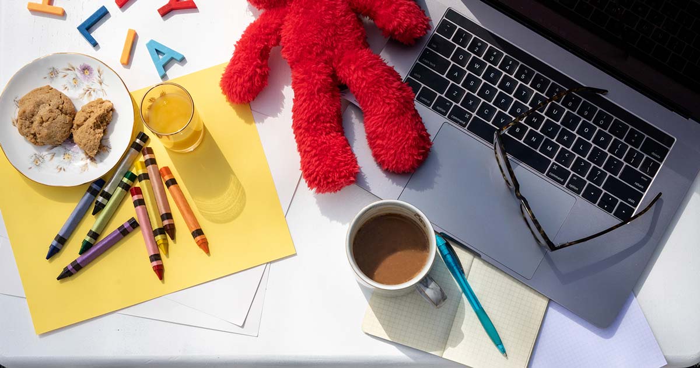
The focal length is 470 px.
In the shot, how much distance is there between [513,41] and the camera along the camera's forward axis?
68cm

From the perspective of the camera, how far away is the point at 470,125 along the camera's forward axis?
2.18 feet

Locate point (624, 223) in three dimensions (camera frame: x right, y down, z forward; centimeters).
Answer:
(37, 5, 63)

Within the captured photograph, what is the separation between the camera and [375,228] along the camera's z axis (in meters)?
0.63

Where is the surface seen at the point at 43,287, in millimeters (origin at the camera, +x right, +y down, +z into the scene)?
(-440, 148, 677)

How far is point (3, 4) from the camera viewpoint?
0.74 meters

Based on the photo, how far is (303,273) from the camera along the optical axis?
2.22ft

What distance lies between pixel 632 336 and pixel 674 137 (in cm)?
28

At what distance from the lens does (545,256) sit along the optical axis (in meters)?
0.65

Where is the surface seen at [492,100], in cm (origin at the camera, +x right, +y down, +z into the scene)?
(20, -12, 67)

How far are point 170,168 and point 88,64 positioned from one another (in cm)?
20

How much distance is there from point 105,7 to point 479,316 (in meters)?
0.72

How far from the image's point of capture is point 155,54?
2.36 ft

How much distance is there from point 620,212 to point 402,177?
305 millimetres

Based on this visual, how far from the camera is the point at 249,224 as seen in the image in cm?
68

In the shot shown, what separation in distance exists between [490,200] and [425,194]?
0.09 meters

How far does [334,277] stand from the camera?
677 mm

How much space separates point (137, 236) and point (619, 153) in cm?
69
